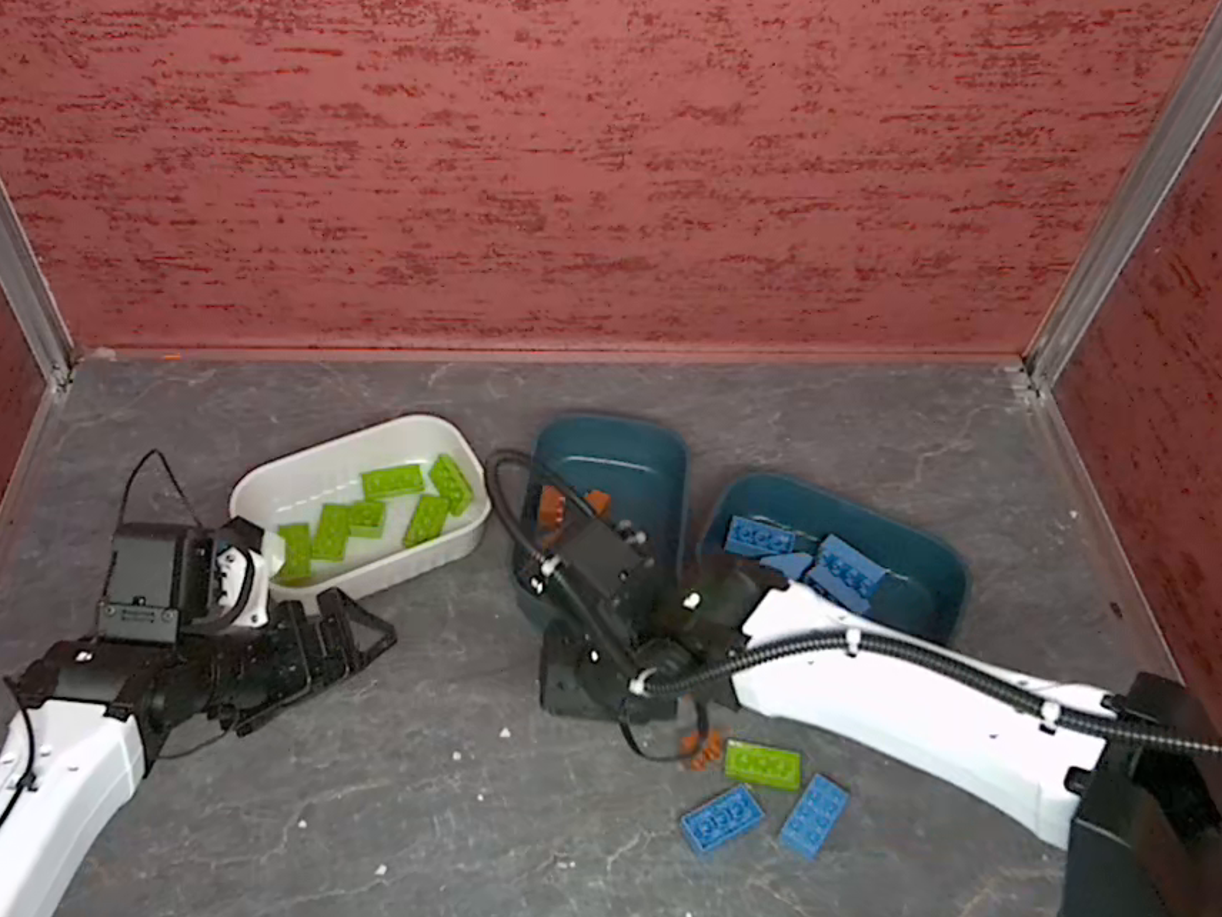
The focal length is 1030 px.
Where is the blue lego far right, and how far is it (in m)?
(818, 812), 0.875 m
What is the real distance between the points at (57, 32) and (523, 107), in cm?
44.3
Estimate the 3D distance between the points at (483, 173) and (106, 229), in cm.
42.7
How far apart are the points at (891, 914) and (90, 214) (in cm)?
103.8
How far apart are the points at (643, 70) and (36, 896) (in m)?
0.842
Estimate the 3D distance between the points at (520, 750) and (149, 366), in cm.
65.9
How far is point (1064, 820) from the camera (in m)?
0.471
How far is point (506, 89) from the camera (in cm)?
100.3
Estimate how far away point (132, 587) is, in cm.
65.0
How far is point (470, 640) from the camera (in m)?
1.005
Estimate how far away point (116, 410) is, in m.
1.193
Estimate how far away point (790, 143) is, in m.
1.054
